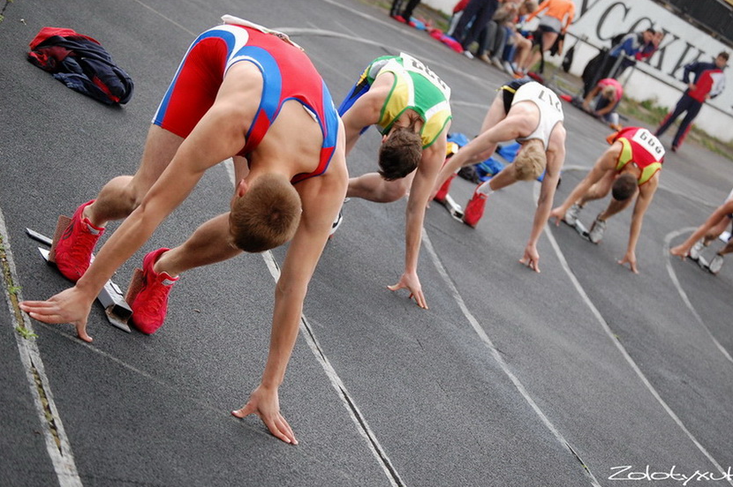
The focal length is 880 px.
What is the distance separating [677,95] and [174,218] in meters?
23.2

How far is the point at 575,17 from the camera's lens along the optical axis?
79.1 feet

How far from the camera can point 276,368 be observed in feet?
14.2

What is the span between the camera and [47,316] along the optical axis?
4.17m

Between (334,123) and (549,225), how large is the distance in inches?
323

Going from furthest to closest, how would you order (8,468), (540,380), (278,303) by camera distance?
(540,380) → (278,303) → (8,468)

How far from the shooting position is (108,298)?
189 inches

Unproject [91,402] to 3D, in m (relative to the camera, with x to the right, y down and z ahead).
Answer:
(-1.26, 0.73, 4.03)

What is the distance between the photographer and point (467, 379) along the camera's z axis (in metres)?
6.51

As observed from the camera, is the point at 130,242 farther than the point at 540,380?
No

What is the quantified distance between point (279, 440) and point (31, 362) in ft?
4.31

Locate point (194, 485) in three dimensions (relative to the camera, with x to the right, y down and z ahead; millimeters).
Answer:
(-766, 1081, 3924)

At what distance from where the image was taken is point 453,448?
550 cm

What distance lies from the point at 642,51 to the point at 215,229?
21094mm

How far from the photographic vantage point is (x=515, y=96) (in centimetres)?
950

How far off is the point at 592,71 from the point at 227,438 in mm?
20311

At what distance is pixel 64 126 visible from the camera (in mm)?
6875

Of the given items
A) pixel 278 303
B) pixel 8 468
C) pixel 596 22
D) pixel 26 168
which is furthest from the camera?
pixel 596 22

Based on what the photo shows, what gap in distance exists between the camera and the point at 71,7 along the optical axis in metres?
9.42

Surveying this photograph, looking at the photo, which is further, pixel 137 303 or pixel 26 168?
pixel 26 168

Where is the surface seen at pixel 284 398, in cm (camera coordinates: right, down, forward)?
(-47, 89, 502)

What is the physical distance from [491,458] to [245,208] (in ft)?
9.22

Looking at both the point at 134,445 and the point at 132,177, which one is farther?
the point at 132,177
